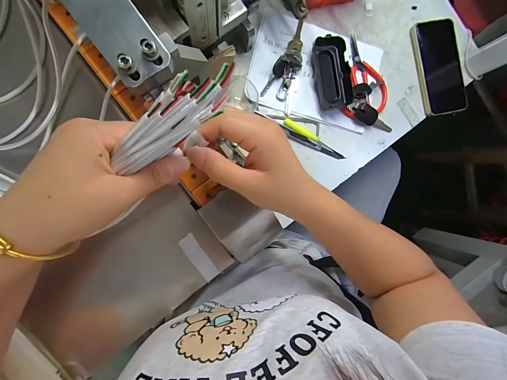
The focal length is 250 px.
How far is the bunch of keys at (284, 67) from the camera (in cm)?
40.1
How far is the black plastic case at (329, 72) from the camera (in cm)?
40.8
